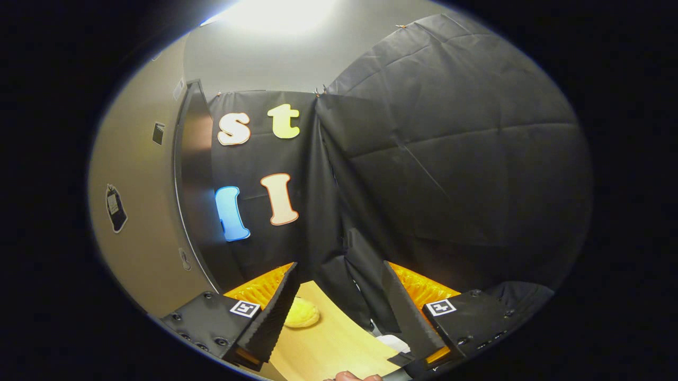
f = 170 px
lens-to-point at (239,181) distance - 73.0 centimeters.
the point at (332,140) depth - 87.9 centimeters.
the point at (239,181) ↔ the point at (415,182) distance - 77.4 centimeters.
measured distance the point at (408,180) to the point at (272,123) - 80.2 centimeters.
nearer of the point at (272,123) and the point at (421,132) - The point at (421,132).
